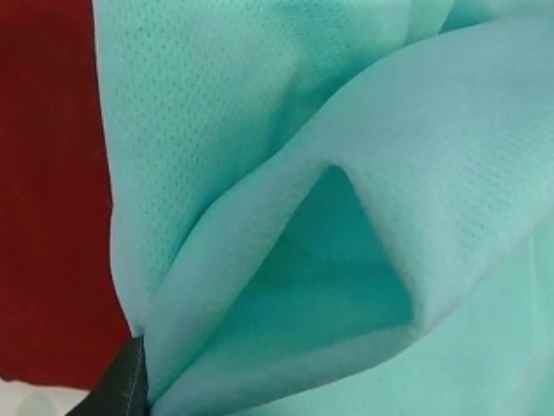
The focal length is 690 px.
Is pixel x=446, y=397 nearer than 50 cm to the camera or not?
[A] No [B] Yes
Answer: [B] Yes
distance camera pixel x=533, y=295
[A] 57 cm [B] 23 cm [C] 89 cm [D] 36 cm
Answer: [B] 23 cm
How far is pixel x=405, y=334 from where the picture was taken?
[A] 22 cm [B] 10 cm
Answer: [B] 10 cm
Pixel x=85, y=408 is it farther from camera than pixel x=365, y=401?
[A] No [B] Yes
Answer: [A] No
